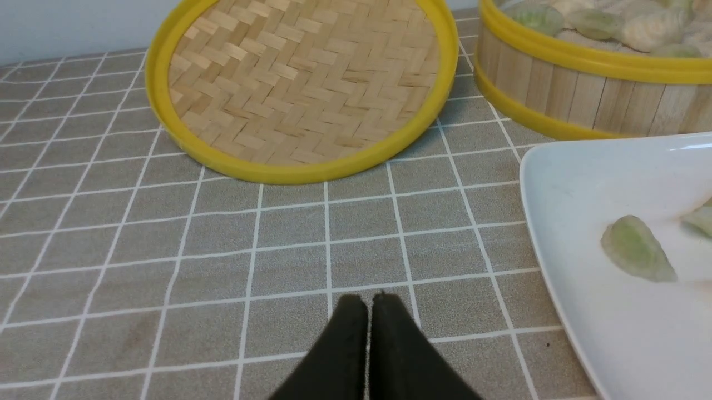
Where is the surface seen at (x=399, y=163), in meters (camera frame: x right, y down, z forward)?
(0.031, -0.032, 0.376)

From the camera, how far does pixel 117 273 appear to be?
316 mm

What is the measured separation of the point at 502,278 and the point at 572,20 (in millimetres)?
273

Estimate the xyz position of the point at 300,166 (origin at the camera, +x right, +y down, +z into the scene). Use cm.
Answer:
(-4.3, -2.9, 36.8)

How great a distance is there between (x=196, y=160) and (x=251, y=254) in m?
0.11

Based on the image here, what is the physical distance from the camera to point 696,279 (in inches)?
10.77

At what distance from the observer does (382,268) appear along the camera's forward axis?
30.3 cm

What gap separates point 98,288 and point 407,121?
0.24 metres

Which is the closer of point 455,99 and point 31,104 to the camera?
point 455,99

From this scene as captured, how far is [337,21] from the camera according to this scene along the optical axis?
1.549 ft

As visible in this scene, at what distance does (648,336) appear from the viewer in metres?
0.25

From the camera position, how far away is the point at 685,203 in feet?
1.03

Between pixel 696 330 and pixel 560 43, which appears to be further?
pixel 560 43

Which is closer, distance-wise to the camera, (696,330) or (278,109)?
(696,330)

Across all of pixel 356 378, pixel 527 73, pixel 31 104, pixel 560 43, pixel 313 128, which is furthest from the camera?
pixel 31 104

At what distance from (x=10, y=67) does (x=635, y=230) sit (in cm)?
62.5

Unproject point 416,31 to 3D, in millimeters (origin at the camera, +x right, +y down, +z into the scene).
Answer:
(51, -153, 441)

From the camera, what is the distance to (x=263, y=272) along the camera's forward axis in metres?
0.31

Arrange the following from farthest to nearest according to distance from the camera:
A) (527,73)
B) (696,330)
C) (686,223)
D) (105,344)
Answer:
(527,73)
(686,223)
(105,344)
(696,330)

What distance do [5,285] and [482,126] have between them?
35.2 centimetres

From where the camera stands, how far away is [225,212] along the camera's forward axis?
13.83 inches

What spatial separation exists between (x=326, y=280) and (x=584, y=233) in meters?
0.16

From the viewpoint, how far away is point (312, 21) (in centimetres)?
47.6
